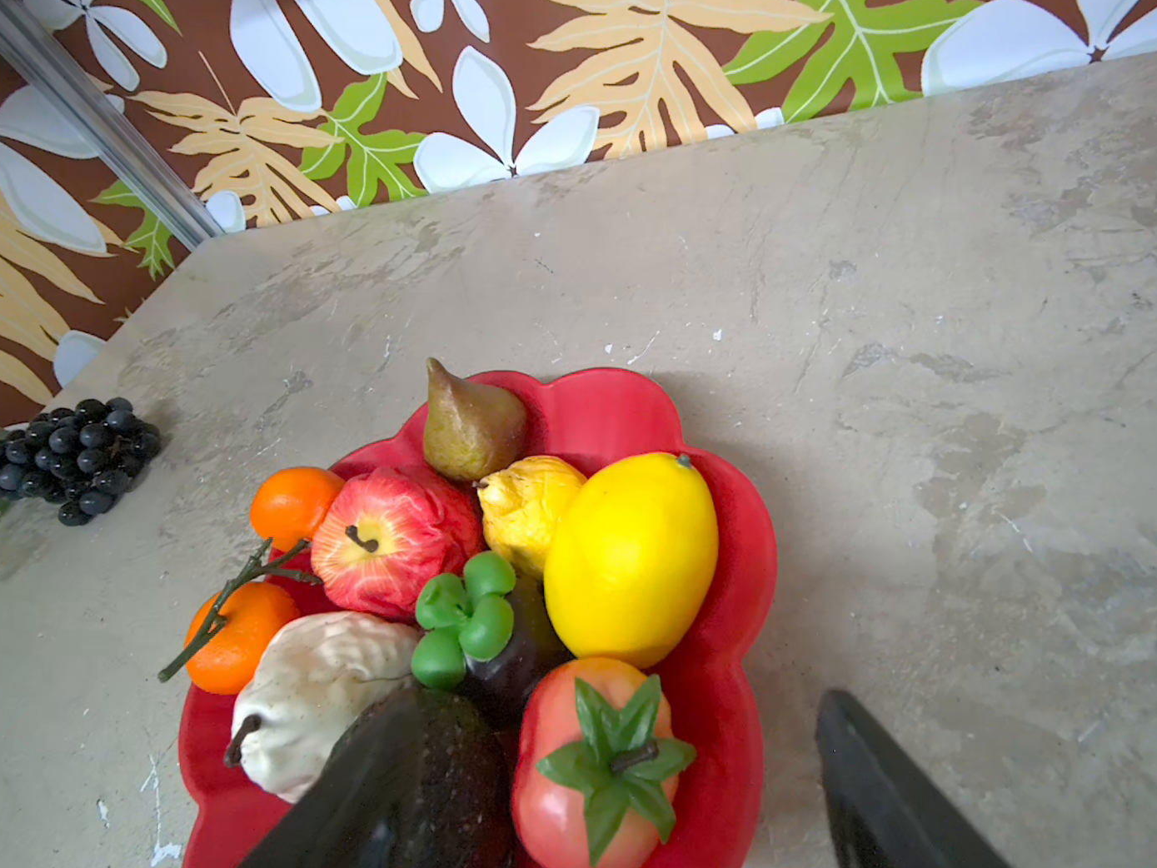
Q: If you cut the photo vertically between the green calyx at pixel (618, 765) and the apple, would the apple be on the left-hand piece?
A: yes
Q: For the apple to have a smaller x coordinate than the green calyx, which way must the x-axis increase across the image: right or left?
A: right
